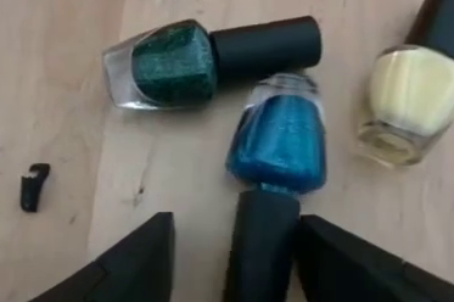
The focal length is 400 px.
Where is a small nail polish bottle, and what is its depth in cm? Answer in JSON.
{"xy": [169, 66], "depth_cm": 10.3}
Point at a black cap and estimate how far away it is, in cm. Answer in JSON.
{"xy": [448, 11], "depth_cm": 10.6}
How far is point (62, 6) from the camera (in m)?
0.118
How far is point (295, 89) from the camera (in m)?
0.104
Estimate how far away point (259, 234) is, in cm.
9.3
